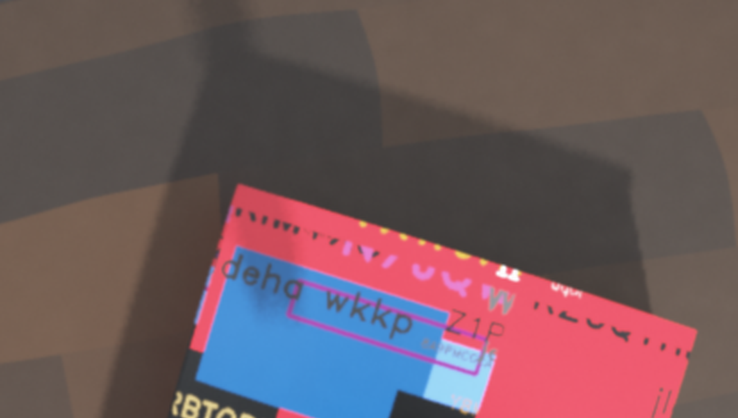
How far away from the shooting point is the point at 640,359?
0.18 meters

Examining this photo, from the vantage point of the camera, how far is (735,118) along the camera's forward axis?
212 mm

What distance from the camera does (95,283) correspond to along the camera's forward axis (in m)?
0.21

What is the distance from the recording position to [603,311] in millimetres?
181
